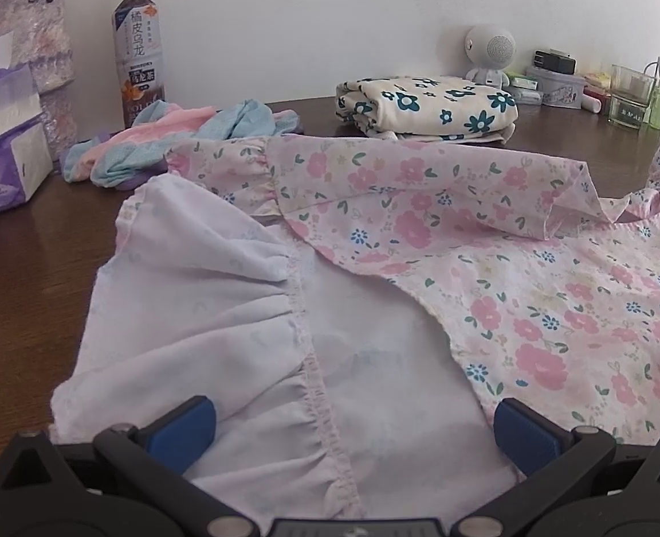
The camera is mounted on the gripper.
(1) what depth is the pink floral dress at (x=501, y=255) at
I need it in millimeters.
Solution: 224 mm
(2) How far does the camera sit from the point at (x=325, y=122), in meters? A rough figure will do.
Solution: 0.48 m
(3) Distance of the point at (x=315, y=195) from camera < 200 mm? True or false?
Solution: False
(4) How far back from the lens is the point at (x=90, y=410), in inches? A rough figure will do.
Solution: 5 in
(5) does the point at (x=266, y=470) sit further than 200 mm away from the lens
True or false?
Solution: False
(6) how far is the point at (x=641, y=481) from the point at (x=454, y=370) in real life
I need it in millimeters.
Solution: 108 mm
